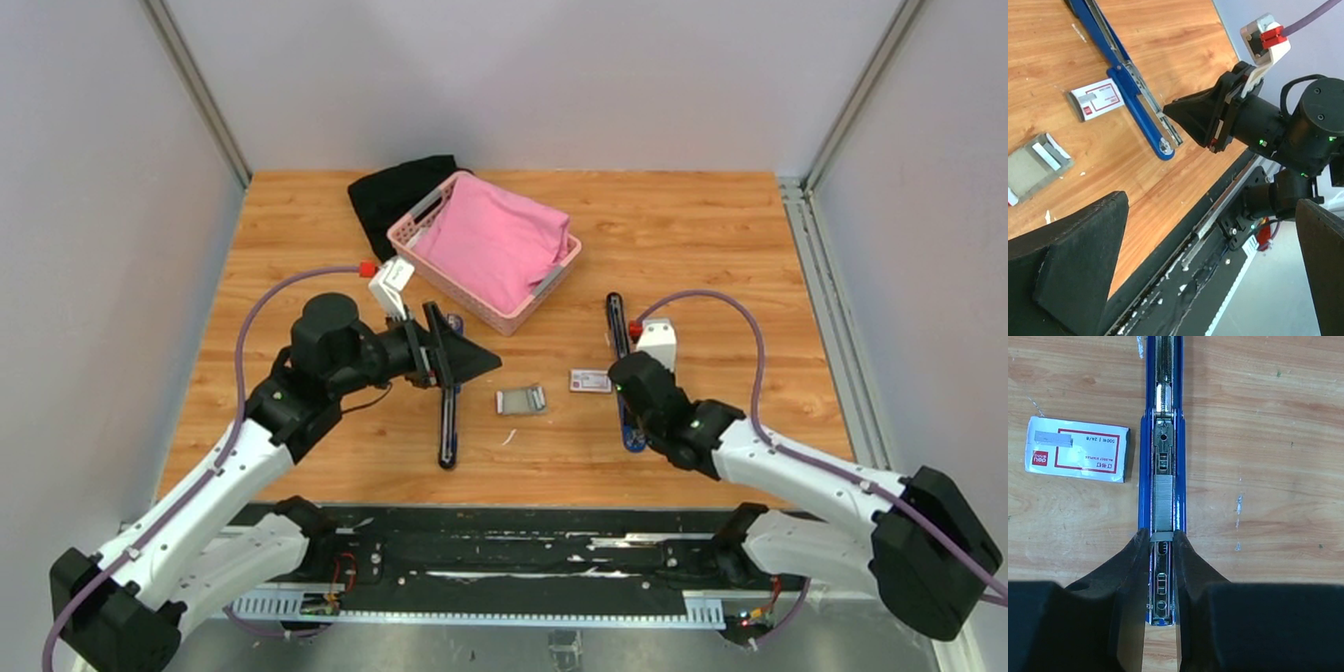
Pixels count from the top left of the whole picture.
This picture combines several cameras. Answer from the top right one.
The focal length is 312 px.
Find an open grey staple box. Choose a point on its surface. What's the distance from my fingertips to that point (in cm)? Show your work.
Where the fingertips would meet: pixel (1209, 202), depth ~ 14.9 cm
Open grey staple box: pixel (1025, 170), depth ~ 31.5 cm
Ahead = object depth - fingertip depth = 31.5 - 14.9 = 16.6 cm
Right of the fingertips ~ -19.0 cm
Down from the fingertips ~ -1.2 cm
Distance = sqrt(ahead**2 + right**2 + down**2) = sqrt(16.6**2 + (-19.0)**2 + (-1.2)**2) = 25.3 cm
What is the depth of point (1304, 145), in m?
0.309
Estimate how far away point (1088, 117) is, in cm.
37.4
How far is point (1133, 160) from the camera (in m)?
0.429
